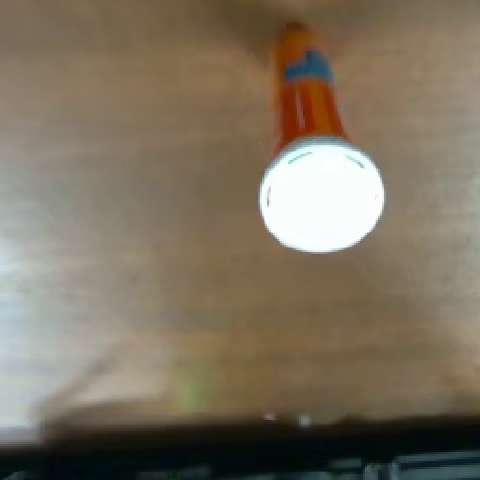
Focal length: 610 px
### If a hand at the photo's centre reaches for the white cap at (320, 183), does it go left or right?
Right

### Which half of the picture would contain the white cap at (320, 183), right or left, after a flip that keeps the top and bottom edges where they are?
Left

